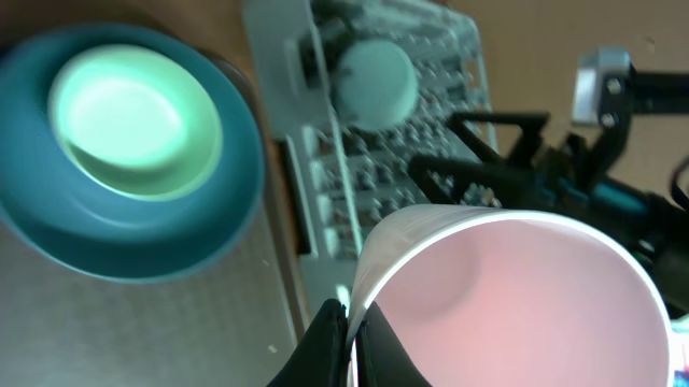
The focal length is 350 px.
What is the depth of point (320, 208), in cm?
40.1
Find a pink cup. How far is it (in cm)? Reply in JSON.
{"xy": [472, 273], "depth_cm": 14.7}
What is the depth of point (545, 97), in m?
0.79
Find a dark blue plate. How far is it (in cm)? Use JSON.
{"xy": [123, 238], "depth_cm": 29.6}
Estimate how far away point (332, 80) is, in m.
0.42
